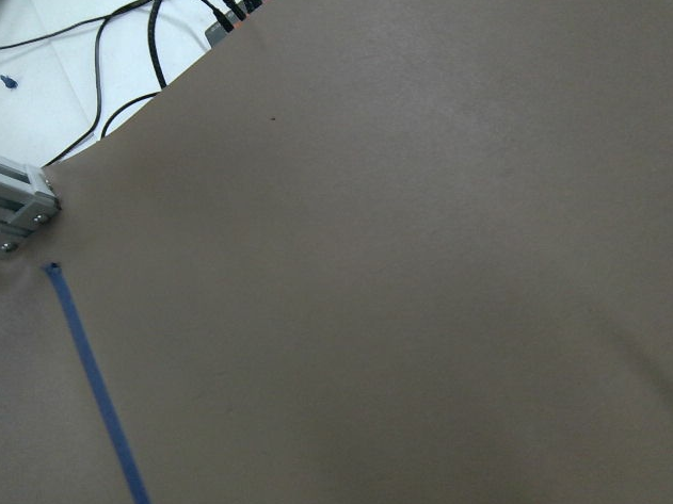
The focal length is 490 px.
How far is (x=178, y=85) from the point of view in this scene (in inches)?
13.51

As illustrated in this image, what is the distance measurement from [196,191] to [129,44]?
0.292m

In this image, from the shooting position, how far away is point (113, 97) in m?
0.503

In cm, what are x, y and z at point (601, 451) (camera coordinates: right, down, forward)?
(11.8, 8.9, 22.0)

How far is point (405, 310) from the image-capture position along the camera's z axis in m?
0.260

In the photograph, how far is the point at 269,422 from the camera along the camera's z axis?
27.1cm

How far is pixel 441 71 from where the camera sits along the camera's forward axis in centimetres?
28.4

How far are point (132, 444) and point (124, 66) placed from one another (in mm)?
387

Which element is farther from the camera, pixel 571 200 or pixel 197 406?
pixel 197 406

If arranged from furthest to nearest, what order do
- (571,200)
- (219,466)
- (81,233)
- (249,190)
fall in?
(81,233), (249,190), (219,466), (571,200)

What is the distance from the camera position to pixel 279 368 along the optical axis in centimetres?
27.5

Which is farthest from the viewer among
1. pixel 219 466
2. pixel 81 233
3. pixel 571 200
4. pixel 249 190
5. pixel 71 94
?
pixel 71 94

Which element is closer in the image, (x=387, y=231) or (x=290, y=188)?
(x=387, y=231)

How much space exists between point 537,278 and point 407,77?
137 mm

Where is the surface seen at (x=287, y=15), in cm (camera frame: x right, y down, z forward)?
(-3.3, -15.7, 32.7)

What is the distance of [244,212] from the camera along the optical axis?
1.000 ft

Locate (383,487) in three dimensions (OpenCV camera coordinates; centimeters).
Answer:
(2.3, 11.6, 24.4)

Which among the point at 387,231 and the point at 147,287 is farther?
the point at 147,287

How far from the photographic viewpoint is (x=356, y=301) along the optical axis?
27.0 cm

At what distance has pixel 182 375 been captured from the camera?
29.3 cm

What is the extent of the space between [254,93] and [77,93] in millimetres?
306

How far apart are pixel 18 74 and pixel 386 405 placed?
57.2 cm

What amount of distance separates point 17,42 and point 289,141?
471 millimetres
